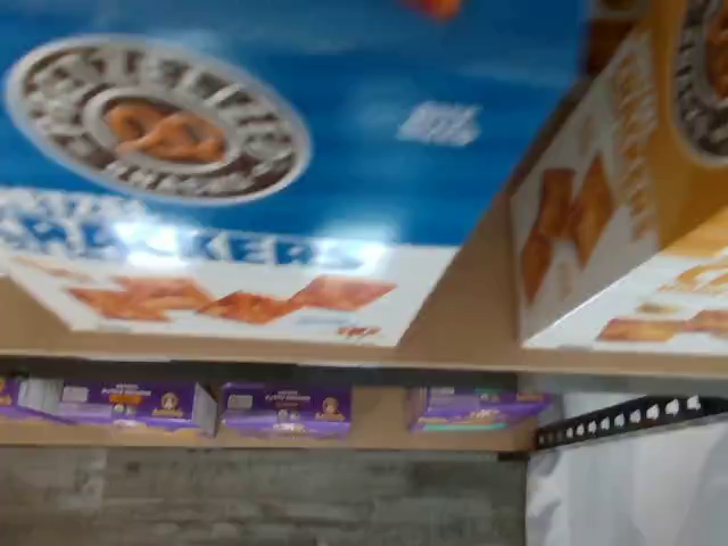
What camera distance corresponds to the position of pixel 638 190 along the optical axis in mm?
201

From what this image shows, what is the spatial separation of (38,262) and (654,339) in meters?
0.229

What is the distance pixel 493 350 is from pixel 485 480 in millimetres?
744

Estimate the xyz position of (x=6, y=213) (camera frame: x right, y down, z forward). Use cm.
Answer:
(-9.4, -1.9, 17.7)

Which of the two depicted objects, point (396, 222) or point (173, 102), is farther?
point (396, 222)

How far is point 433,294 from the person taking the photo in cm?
31.8

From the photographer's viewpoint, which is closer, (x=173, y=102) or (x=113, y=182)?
(x=173, y=102)

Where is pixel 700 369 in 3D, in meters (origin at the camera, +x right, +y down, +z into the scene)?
(0.145, 0.037, 0.307)

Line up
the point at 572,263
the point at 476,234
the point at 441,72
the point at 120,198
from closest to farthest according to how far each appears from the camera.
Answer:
the point at 441,72
the point at 120,198
the point at 572,263
the point at 476,234

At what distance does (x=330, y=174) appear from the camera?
147 mm

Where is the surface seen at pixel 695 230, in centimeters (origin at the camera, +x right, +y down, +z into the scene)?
(8.0, -1.4, 17.2)

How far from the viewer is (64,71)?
0.121 meters

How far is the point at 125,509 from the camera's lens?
0.953m

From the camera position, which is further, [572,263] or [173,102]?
[572,263]

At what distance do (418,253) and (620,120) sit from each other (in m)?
0.082

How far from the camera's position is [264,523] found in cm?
96.2

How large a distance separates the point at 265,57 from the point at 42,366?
280 millimetres

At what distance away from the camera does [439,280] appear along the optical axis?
0.321 m

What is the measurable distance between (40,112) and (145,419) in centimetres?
64.8

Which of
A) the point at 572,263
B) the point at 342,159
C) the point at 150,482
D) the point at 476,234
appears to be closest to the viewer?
the point at 342,159

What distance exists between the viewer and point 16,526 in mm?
937

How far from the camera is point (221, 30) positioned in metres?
0.109

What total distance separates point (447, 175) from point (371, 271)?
0.065 metres
